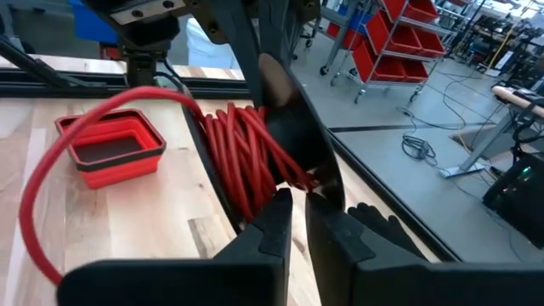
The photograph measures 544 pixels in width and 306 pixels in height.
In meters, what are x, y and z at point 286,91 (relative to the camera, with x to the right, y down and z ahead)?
(0.005, -0.027, 0.116)

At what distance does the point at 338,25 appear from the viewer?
3.316m

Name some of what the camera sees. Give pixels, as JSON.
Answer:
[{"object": "red cord", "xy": [308, 180]}]

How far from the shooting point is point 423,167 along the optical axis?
2.318 meters

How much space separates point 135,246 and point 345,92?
320.7 centimetres

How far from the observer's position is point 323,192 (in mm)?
110

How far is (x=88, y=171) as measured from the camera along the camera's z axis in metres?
0.338

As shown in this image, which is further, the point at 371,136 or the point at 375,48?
the point at 375,48

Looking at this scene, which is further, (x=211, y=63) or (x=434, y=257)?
(x=211, y=63)

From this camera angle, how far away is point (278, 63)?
12.1cm

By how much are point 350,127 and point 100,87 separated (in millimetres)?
2274

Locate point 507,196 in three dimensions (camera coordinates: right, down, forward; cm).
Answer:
(174.0, 31.4, 202.5)

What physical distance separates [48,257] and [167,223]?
0.124 metres

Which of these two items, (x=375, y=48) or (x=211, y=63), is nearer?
(x=211, y=63)

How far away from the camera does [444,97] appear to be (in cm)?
406.0

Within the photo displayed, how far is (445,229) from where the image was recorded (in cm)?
175.3

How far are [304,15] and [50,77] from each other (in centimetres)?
51.6

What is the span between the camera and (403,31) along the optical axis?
9.455ft
